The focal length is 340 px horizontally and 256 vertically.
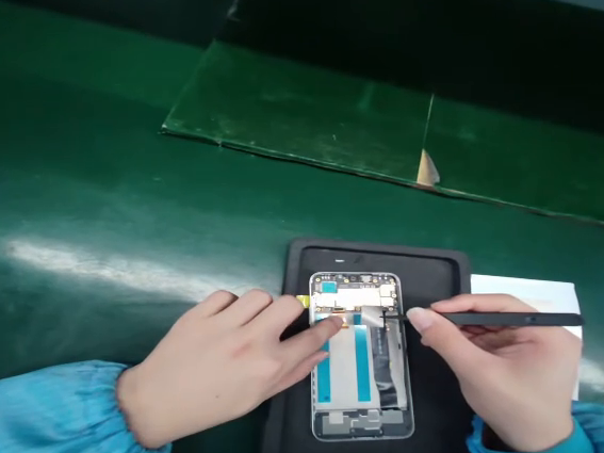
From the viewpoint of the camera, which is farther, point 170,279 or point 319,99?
point 319,99

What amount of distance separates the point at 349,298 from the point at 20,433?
222mm

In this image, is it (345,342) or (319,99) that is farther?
(319,99)

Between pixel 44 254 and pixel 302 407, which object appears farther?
pixel 44 254

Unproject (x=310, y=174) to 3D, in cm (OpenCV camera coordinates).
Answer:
(0.8, -6.2, 32.7)

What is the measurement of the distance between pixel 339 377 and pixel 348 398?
0.021m

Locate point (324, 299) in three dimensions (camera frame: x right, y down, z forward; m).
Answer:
(0.018, 0.078, 0.265)

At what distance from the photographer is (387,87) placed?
38.5 cm

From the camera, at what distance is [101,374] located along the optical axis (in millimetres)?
183

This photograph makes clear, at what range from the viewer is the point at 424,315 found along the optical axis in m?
0.218

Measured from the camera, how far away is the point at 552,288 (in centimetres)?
29.8

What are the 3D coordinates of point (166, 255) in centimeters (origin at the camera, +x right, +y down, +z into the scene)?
(-11.6, 3.3, 28.3)

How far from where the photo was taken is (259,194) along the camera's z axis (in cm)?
31.4

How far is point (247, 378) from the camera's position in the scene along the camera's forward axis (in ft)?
0.590

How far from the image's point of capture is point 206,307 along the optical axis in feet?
0.697

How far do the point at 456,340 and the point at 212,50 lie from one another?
411mm

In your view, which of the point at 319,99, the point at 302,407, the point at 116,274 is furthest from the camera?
the point at 319,99

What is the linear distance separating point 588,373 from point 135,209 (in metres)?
0.447

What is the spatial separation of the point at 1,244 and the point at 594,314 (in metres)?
0.538

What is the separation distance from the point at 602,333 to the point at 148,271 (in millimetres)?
418

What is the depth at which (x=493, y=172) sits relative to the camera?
34.7cm

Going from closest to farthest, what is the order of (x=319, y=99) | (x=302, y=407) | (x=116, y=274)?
(x=302, y=407), (x=116, y=274), (x=319, y=99)

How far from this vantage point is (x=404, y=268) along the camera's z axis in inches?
11.43
